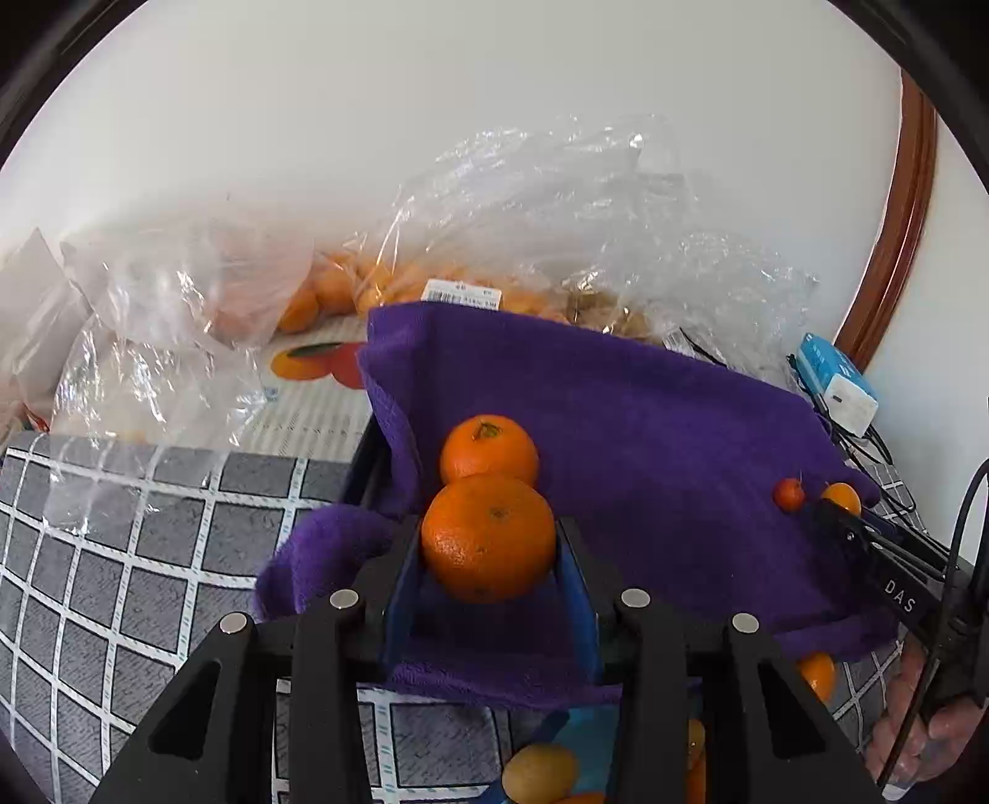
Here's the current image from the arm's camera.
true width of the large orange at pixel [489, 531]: 1.5 inches.
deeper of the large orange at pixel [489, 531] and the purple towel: The purple towel.
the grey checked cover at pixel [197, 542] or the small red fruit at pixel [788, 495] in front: The grey checked cover.
